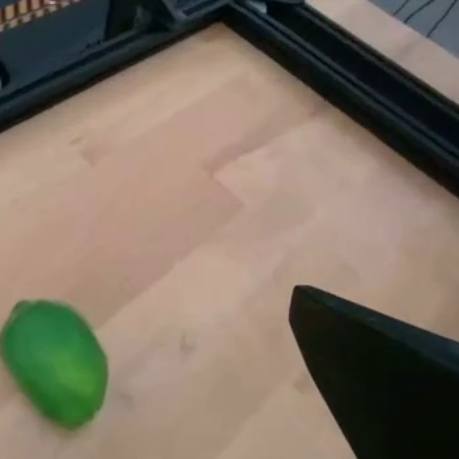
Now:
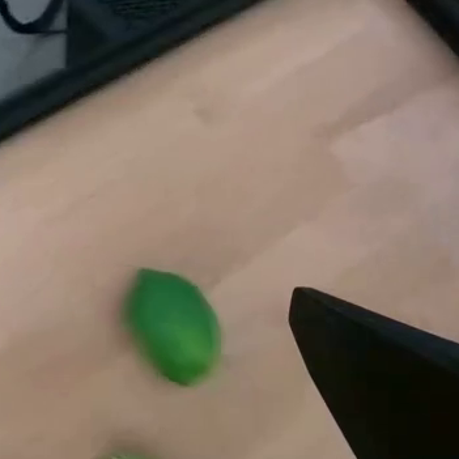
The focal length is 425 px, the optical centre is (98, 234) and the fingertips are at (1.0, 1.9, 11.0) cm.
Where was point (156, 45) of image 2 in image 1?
[39, 97]
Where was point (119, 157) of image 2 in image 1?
[8, 197]
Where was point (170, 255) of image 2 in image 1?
[59, 287]
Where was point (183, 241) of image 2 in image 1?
[73, 275]
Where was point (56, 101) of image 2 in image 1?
out of view
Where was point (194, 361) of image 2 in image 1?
[76, 396]
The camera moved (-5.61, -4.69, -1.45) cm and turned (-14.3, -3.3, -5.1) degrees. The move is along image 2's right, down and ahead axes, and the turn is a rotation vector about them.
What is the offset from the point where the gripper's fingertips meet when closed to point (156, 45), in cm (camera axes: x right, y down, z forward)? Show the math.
Match in image 1: (39, 97)
Lens distortion: small
Without the rotation = (39, 97) rotated by (14.3, 3.3, 5.1) degrees = (77, -36)
Parallax in y = -36 - 45 = -81 px
Pixels from centre = -36 - 234 = -270 px
Depth = (focal length * move down - pixels from centre * move ahead) / parallax = (425 * (-4.69) - (-270) * (-1.45)) / (-81) = (-1993.25 - 391.5) / (-81) = -2384.75 / (-81) = 29.4 cm
Right of the camera = (x - centre x) * depth / focal length = (156 - 98) * 29.4 / 425 = 4.0 cm
Down from the camera = (y - centre y) * depth / focal length = (45 - 234) * 29.4 / 425 = -13.1 cm
Offset = (right, down, depth) - fingertips = (4.0, -13.1, 29.4) - (1.0, 1.9, 11.0) = (3.0, -15.0, 18.4) cm
Between the fingers? no
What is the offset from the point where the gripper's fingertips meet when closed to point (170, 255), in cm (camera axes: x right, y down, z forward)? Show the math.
Match in image 1: (59, 287)
Lens distortion: small
Without the rotation = (59, 287) rotated by (14.3, 3.3, 5.1) degrees = (84, 178)
Parallax in x = 84 - 170 = -86 px
Pixels from centre = 84 - 98 = -14 px
Depth = (focal length * move right - pixels from centre * move ahead) / parallax = (425 * (-5.61) - (-14) * (-1.45)) / (-86) = (-2384.25 - 20.3) / (-86) = -2404.55 / (-86) = 28.0 cm
Right of the camera = (x - centre x) * depth / focal length = (170 - 98) * 28.0 / 425 = 4.7 cm
Down from the camera = (y - centre y) * depth / focal length = (255 - 234) * 28.0 / 425 = 1.4 cm
Offset = (right, down, depth) - fingertips = (4.7, 1.4, 28.0) - (1.0, 1.9, 11.0) = (3.7, -0.5, 17.0) cm
Between the fingers? no
